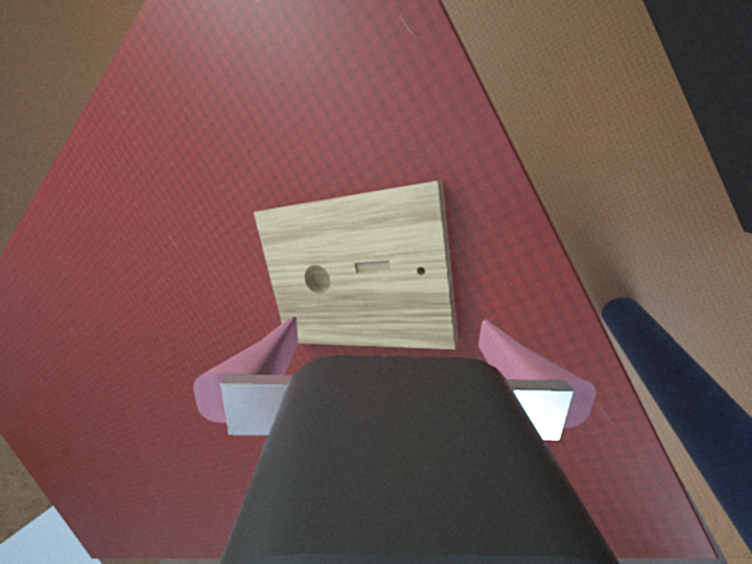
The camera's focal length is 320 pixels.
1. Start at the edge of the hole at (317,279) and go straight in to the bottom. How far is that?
Roughly 1.4 cm.
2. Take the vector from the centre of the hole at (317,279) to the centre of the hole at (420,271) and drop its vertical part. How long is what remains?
Roughly 10.1 cm.
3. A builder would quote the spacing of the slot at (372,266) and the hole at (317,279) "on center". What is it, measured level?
Roughly 5.9 cm.
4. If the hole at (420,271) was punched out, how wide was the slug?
Roughly 0.7 cm.
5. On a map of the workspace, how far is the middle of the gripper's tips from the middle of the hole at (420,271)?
Roughly 1.0 cm.
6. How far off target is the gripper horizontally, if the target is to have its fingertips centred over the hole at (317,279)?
Roughly 11.0 cm.
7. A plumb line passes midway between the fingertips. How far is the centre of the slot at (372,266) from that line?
Roughly 5.3 cm.
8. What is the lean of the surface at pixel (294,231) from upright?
Roughly 90°.
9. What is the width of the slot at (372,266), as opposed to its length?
Roughly 1.0 cm.
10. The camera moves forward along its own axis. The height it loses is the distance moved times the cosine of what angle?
Roughly 28°.
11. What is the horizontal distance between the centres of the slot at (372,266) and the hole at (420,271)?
Roughly 4.3 cm.
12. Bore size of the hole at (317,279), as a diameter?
Roughly 2.8 cm.
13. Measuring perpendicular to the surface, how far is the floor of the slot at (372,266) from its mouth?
Roughly 0.4 cm.
